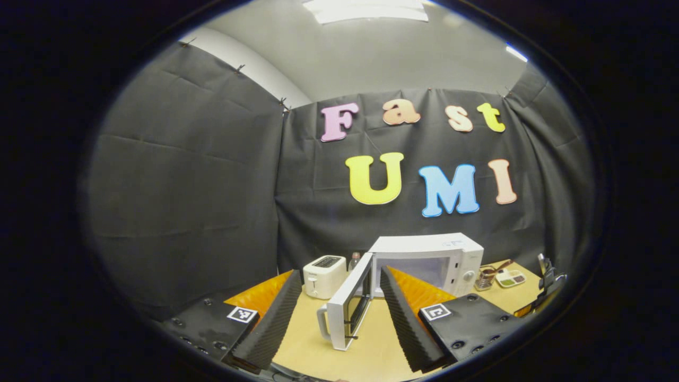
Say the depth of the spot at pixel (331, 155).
110.2 centimeters

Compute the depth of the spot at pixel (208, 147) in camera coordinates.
65.4 centimeters

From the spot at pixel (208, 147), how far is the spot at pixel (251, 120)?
41.6 centimeters

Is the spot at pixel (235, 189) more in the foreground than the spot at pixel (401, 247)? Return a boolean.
False

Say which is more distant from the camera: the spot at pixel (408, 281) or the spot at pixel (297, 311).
The spot at pixel (297, 311)

